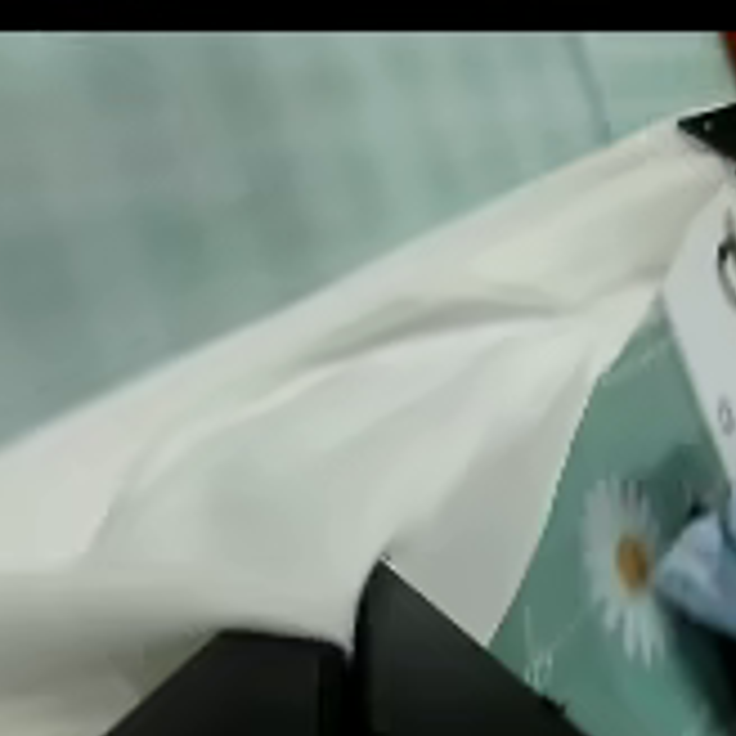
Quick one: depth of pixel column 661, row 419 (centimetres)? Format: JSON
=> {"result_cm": 80.8}
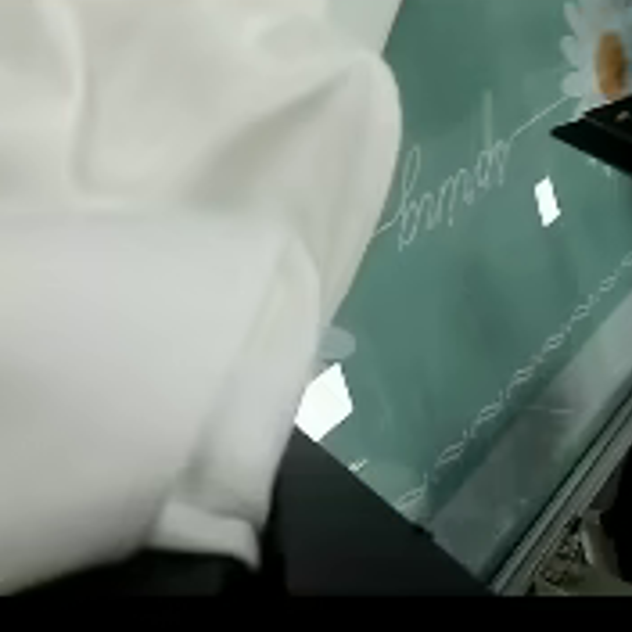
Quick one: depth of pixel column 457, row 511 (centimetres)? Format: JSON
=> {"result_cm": 40.4}
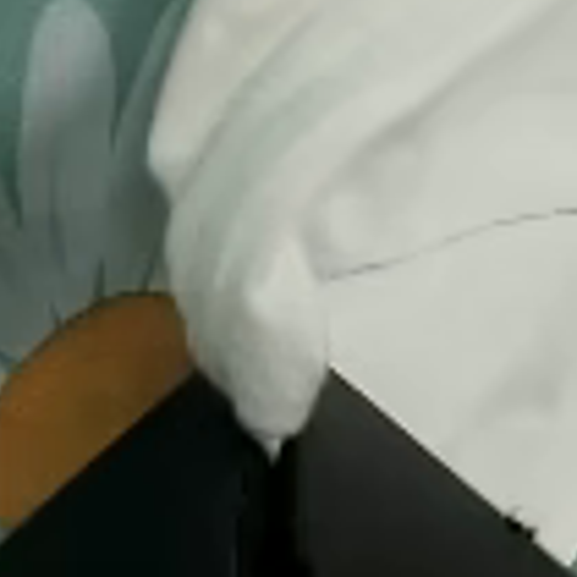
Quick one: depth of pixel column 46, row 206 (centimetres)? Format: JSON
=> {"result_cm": 16.5}
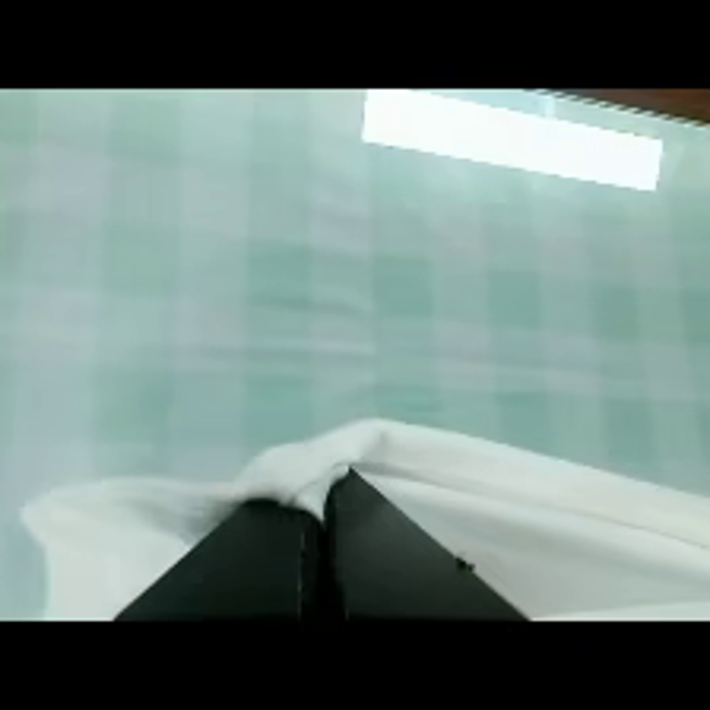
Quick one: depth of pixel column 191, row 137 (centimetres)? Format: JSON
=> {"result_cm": 44.3}
